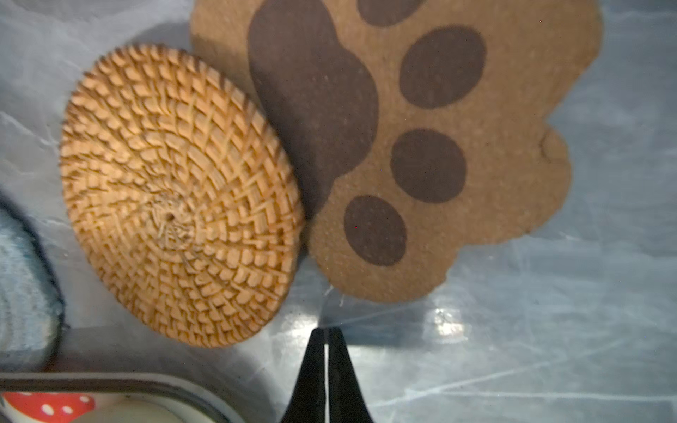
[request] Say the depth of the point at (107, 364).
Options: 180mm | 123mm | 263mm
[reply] 123mm
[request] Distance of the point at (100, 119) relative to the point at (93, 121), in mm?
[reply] 3mm
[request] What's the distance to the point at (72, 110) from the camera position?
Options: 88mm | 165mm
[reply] 88mm
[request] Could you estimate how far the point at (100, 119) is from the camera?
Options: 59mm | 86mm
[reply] 86mm
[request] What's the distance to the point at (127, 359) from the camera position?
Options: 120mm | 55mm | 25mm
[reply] 120mm
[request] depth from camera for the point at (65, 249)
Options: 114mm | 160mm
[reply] 114mm
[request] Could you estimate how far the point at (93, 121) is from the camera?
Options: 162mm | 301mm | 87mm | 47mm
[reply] 87mm
